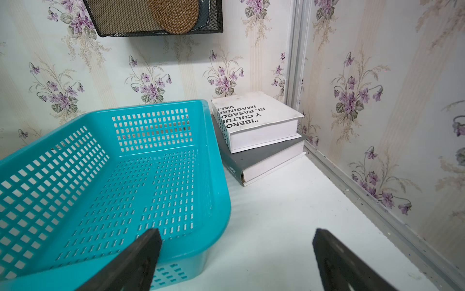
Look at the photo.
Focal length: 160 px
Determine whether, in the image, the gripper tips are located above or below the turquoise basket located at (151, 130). below
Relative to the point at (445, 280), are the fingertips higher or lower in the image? higher
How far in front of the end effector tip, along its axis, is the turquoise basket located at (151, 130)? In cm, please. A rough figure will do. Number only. 30
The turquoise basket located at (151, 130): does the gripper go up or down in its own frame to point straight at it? down
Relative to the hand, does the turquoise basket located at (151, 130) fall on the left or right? left
